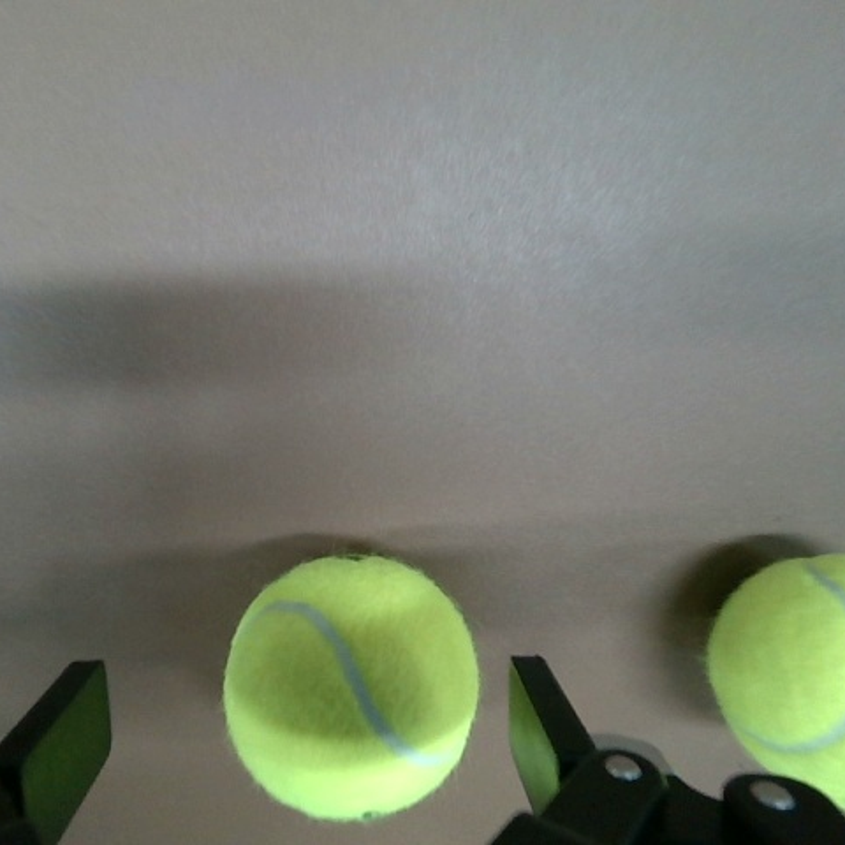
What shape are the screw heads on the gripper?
Round
how should u move the fingers to reach the tennis ball near (351, 710) (side, height, depth)
1.0 centimetres to the right, 0.1 centimetres down, 1.5 centimetres back
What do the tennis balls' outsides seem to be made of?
They seem to be covered in fuzzy felt.
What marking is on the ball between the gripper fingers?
A pale curved line
